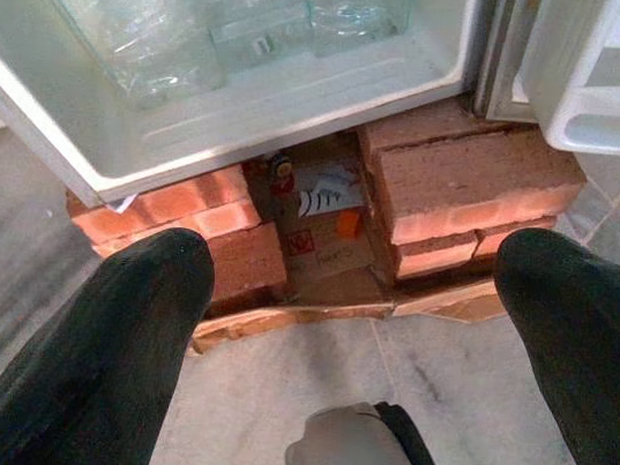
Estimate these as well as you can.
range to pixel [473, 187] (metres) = 0.461
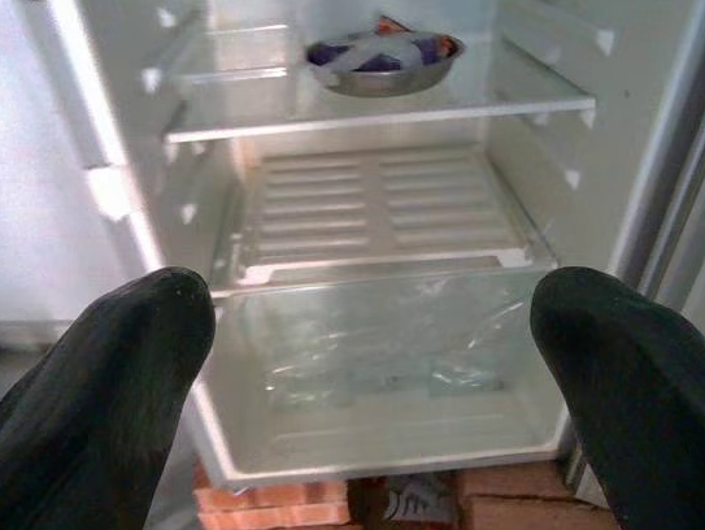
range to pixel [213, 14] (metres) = 0.591
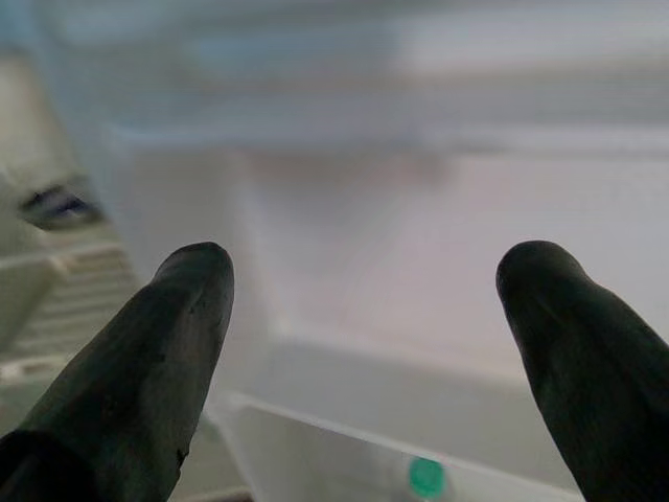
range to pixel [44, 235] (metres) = 0.455
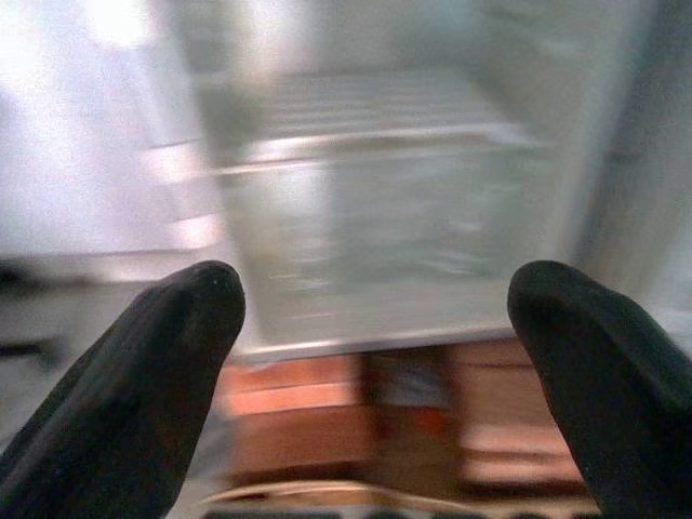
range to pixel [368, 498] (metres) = 0.606
